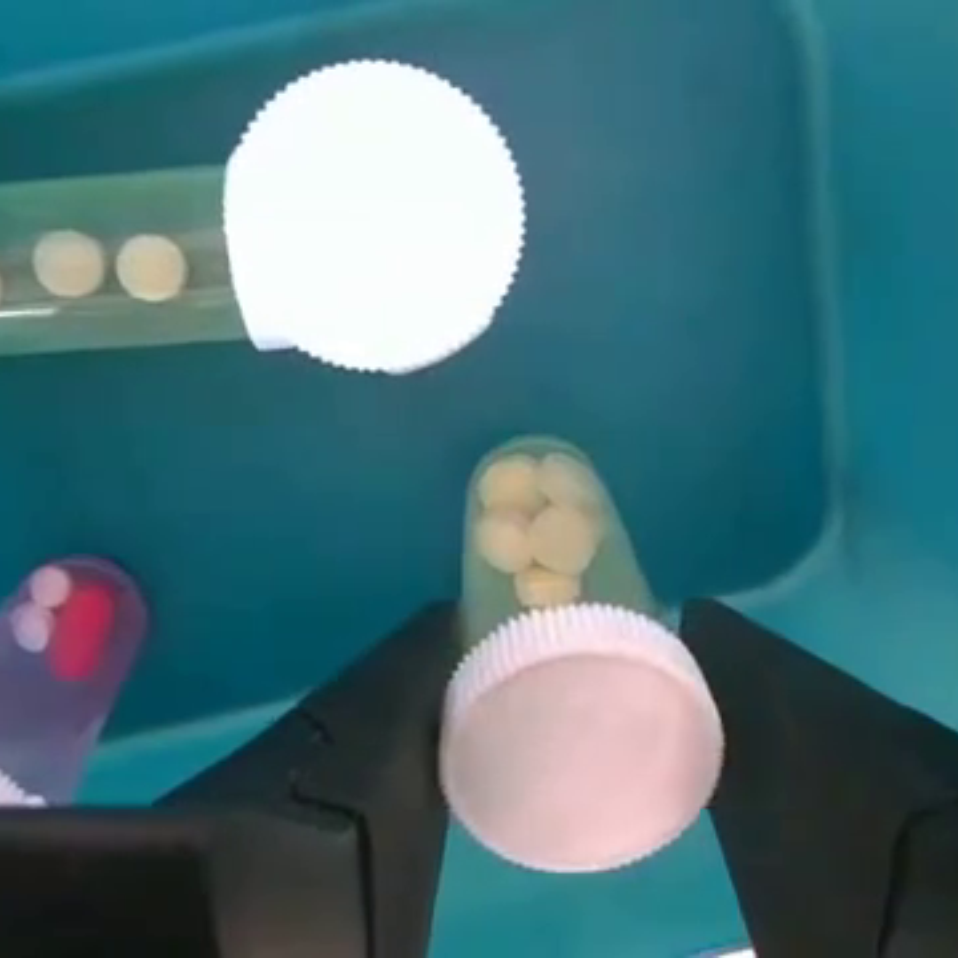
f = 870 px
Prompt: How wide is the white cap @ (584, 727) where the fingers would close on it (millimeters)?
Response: My estimate is 27 mm.

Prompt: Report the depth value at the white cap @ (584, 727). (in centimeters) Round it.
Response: The white cap @ (584, 727) sits about 8 cm away.

